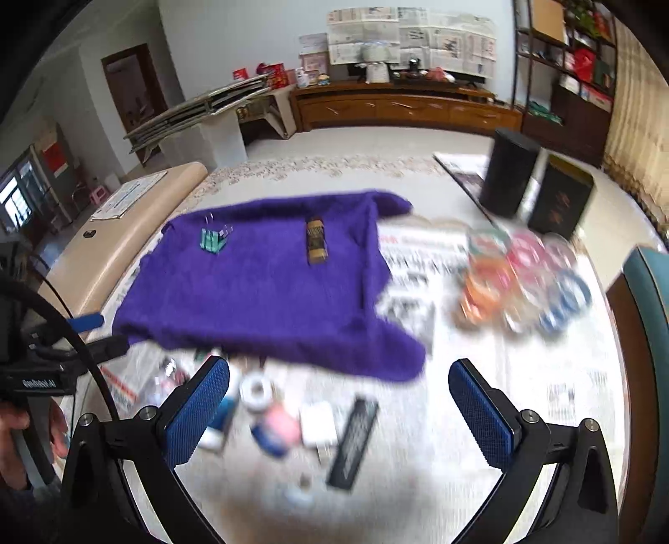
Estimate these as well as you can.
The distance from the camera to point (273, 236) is 0.34 meters.
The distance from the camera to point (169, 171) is 0.53 meters.
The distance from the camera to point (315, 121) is 1.78 meters.
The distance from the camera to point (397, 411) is 0.19 meters.
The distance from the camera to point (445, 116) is 1.51 meters.
